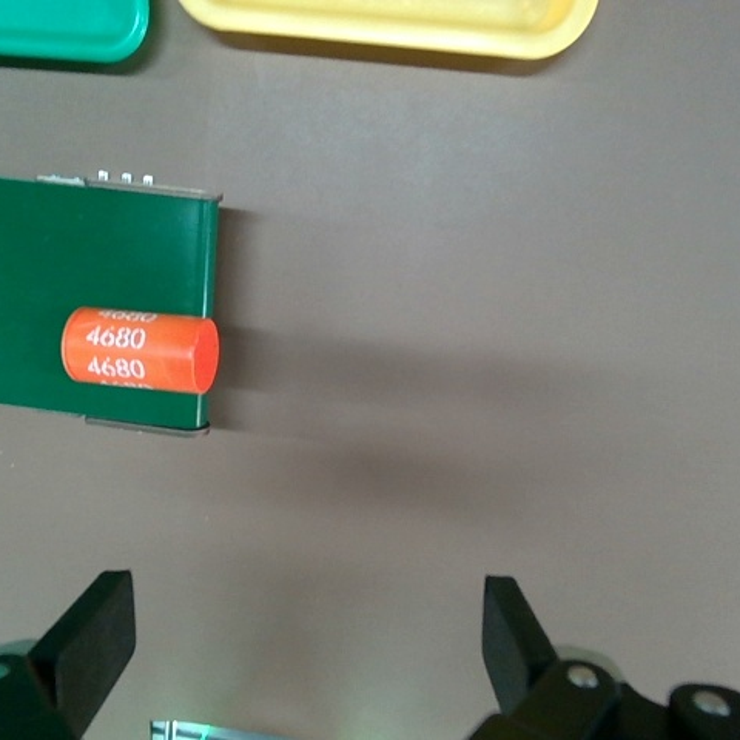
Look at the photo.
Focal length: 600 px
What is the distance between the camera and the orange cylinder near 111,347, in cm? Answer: 35.2 cm.
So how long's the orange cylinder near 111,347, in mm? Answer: Estimated 93 mm.
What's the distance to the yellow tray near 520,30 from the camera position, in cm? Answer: It's 37.5 cm away.
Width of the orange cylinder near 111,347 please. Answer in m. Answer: My estimate is 0.044 m.
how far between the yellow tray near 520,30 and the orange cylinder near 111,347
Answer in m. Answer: Estimated: 0.321 m.
